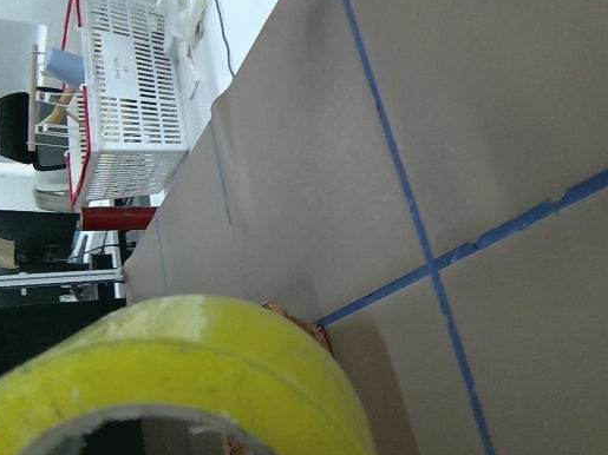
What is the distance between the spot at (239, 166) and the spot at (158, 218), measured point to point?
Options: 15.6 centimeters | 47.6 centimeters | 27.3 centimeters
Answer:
47.6 centimeters
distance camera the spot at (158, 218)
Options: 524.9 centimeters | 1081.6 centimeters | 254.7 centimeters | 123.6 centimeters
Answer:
123.6 centimeters
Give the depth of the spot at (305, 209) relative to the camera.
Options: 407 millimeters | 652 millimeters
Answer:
652 millimeters
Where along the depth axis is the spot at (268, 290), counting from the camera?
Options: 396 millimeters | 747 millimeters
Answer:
747 millimeters
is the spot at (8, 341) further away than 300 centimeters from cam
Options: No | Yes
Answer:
No
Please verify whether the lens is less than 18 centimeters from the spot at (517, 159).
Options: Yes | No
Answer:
No
